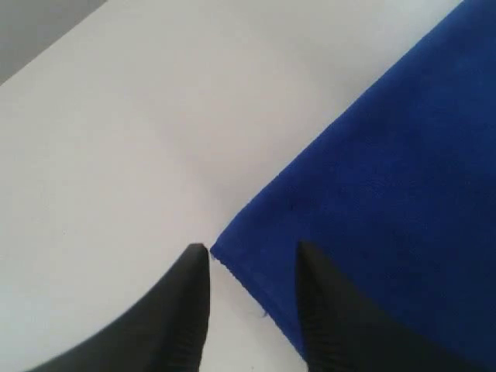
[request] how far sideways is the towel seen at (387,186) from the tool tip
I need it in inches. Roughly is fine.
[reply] Approximately 3 inches to the right.
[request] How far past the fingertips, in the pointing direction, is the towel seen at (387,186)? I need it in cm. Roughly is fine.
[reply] Around 8 centimeters forward.
